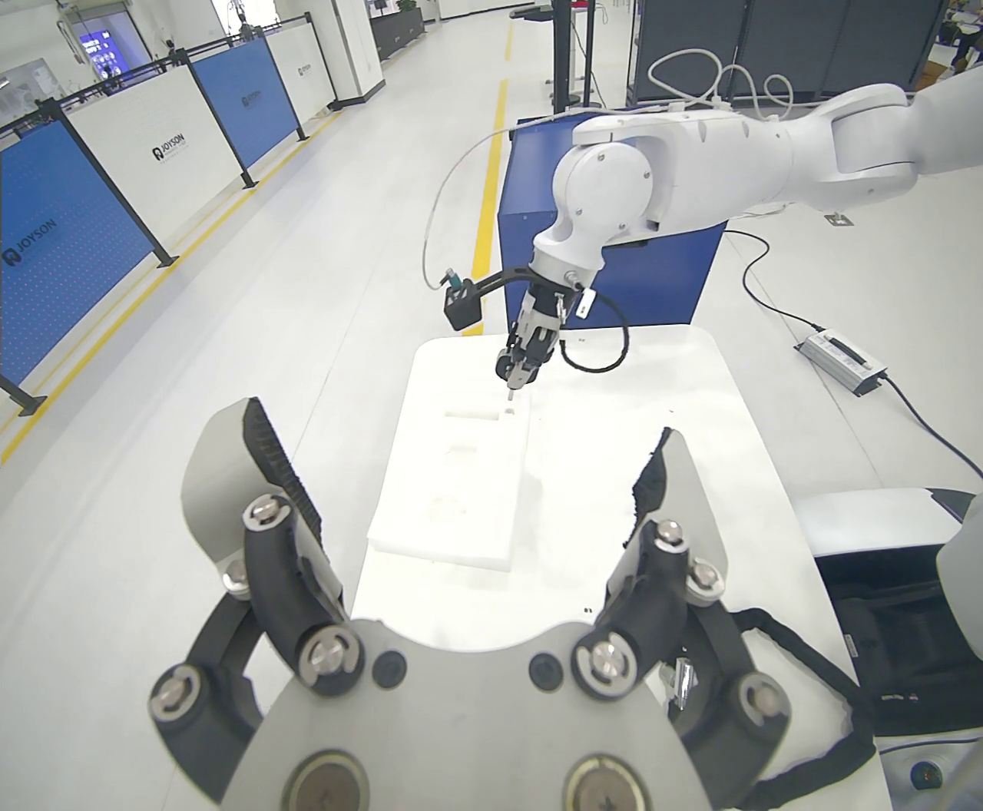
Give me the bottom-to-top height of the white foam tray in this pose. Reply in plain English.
Its top is 4.2 cm up.

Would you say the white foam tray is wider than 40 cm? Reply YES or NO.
NO

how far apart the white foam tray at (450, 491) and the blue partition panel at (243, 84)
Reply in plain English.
The distance is about 504.5 cm.

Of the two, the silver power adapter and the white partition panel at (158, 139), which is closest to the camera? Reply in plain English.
The silver power adapter, I think.

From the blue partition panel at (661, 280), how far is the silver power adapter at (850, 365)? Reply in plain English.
About 110.7 cm, straight-line.

